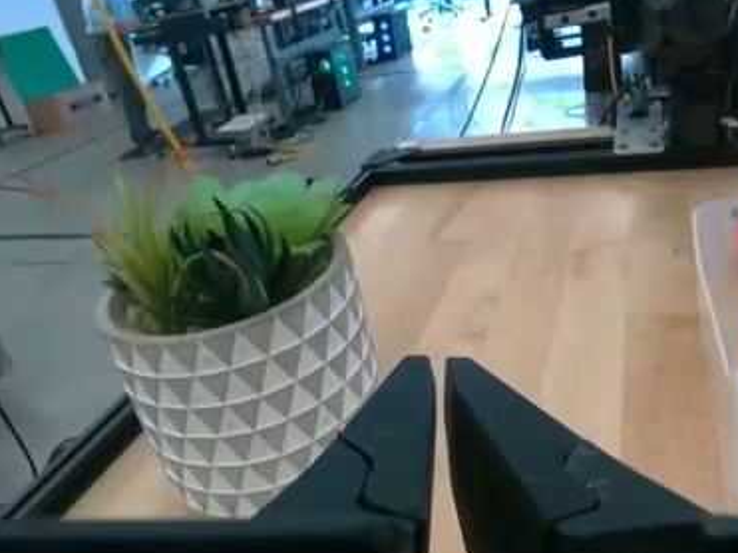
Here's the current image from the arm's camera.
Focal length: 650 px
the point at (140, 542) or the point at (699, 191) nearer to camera the point at (140, 542)
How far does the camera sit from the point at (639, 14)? around 42.9 centimetres
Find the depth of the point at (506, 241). around 59.8 centimetres
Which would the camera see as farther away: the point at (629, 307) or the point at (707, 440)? the point at (629, 307)
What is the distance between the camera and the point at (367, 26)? around 479.9 centimetres
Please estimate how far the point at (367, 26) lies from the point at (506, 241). around 458.3 centimetres
